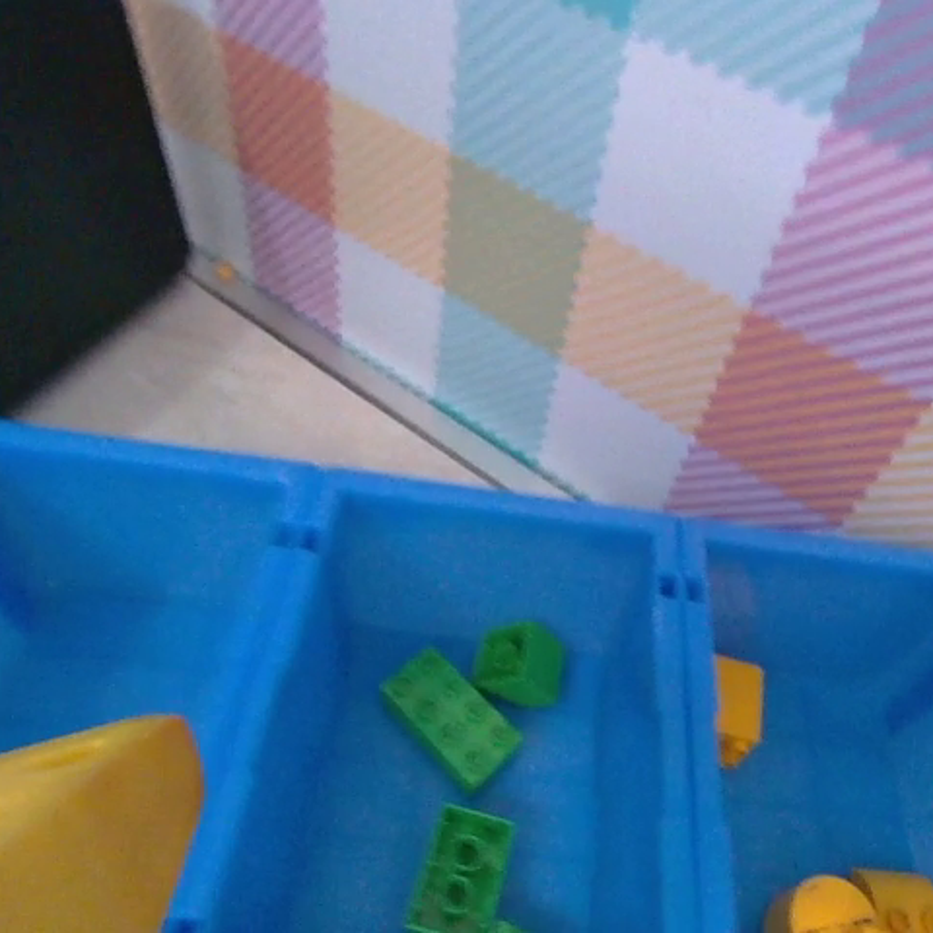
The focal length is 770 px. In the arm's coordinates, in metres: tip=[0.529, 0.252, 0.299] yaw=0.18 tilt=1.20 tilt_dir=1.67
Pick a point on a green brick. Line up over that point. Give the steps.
Green brick: pixel (453, 898)
Going straight down, the gripper lands: below the image
Error right in the image: about -0.002 m
Error up in the image: about 0.042 m
Image right, in the arm's axes = (cos(yaw), sin(yaw)) = (cos(0.18), sin(0.18)) = (0.984, 0.179)
Image up, in the arm's axes = (-sin(yaw), cos(yaw)) = (-0.179, 0.984)
Move = error right * image right + error up * image up = -0.002 * (0.984, 0.179) + 0.042 * (-0.179, 0.984) = (-0.009, 0.041) m
Goal = tip + move = (0.529, 0.252) + (-0.009, 0.041) = (0.520, 0.293) m
Distance to move = sqrt((-0.009)^2 + 0.041^2) = 0.042 m
Already lined up (within 0.02 m)? 0.042 >= 0.02, so no
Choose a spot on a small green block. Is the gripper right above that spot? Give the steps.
Small green block: pixel (463, 729)
Going straight down, the gripper lands: below the image
Error right in the image: about -0.004 m
Error up in the image: about 0.111 m
Image right, in the arm's axes = (cos(yaw), sin(yaw)) = (cos(0.18), sin(0.18)) = (0.984, 0.179)
Image up, in the arm's axes = (-sin(yaw), cos(yaw)) = (-0.179, 0.984)
Move = error right * image right + error up * image up = -0.004 * (0.984, 0.179) + 0.111 * (-0.179, 0.984) = (-0.024, 0.109) m
Goal = tip + move = (0.529, 0.252) + (-0.024, 0.109) = (0.505, 0.361) m
Distance to move = sqrt((-0.024)^2 + 0.109^2) = 0.112 m
Lined up (within 0.02 m)? 0.112 >= 0.02, so no
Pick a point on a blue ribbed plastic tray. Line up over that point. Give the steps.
Blue ribbed plastic tray: pixel (138, 591)
Going straight down, the gripper lands: below the image
Error right in the image: about -0.171 m
Error up in the image: about 0.173 m
Image right, in the arm's axes = (cos(yaw), sin(yaw)) = (cos(0.18), sin(0.18)) = (0.984, 0.179)
Image up, in the arm's axes = (-sin(yaw), cos(yaw)) = (-0.179, 0.984)
Move = error right * image right + error up * image up = -0.171 * (0.984, 0.179) + 0.173 * (-0.179, 0.984) = (-0.199, 0.140) m
Goal = tip + move = (0.529, 0.252) + (-0.199, 0.140) = (0.330, 0.392) m
Distance to move = sqrt((-0.199)^2 + 0.140^2) = 0.243 m
Already lined up (within 0.02 m)? 0.243 >= 0.02, so no
